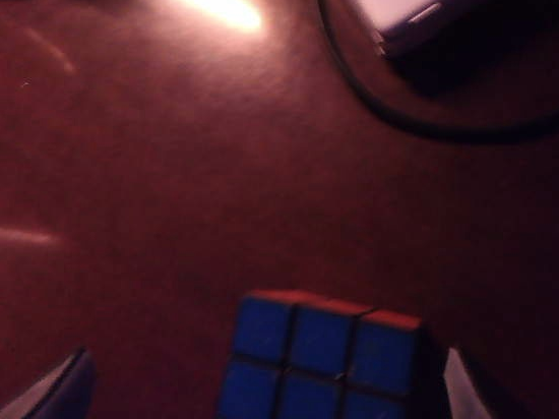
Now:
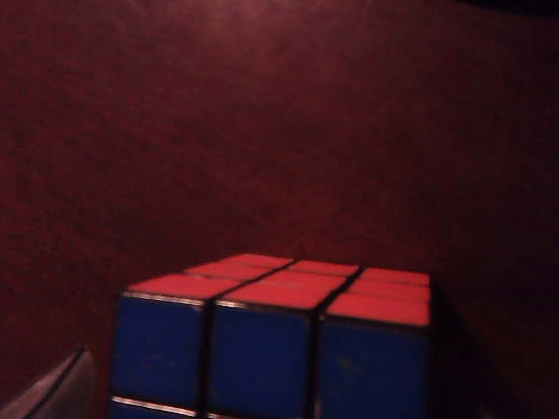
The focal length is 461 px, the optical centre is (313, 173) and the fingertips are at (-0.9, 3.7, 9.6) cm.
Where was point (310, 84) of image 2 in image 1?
[315, 183]
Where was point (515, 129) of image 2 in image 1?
[446, 215]
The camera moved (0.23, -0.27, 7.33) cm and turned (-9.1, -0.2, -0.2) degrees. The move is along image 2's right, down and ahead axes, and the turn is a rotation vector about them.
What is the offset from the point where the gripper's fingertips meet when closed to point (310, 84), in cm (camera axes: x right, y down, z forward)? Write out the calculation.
In image 1: (315, 183)
Lens distortion: small
Corrected for the turn = (315, 183) rotated by (9.1, 0.2, 0.2) degrees = (317, 109)
Parallax in y = 109 - 84 = 25 px
Pixels from centre = 109 - 173 = -64 px
Depth = (focal length * move down - pixels from centre * move ahead) / parallax = (461 * (-0.27) - (-64) * 7.33) / 25 = (-124.47 - (-469.12)) / 25 = 344.65 / 25 = 13.8 cm
Right of the camera = (x - centre x) * depth / focal length = (310 - 313) * 13.8 / 461 = -0.1 cm
Down from the camera = (y - centre y) * depth / focal length = (84 - 173) * 13.8 / 461 = -2.7 cm
From the fingertips = (right, down, depth) - fingertips = (-0.1, -2.7, 13.8) - (-0.9, 3.7, 9.6) = (0.8, -6.4, 4.2) cm
Between the fingers? no
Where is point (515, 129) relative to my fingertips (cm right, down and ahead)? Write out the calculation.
In image 1: (446, 215)
Lens distortion: small
Corrected for the turn = (446, 215) rotated by (9.1, 0.2, 0.2) degrees = (447, 142)
Parallax in x = 447 - 515 = -68 px
Pixels from centre = 447 - 313 = 134 px
Depth = (focal length * move right - pixels from centre * move ahead) / parallax = (461 * 0.23 - 134 * 7.33) / (-68) = (106.03 - 982.22) / (-68) = -876.19 / (-68) = 12.9 cm
Right of the camera = (x - centre x) * depth / focal length = (515 - 313) * 12.9 / 461 = 5.7 cm
Down from the camera = (y - centre y) * depth / focal length = (129 - 173) * 12.9 / 461 = -1.2 cm
From the fingertips = (right, down, depth) - fingertips = (5.7, -1.2, 12.9) - (-0.9, 3.7, 9.6) = (6.6, -4.9, 3.3) cm
Between the fingers? no
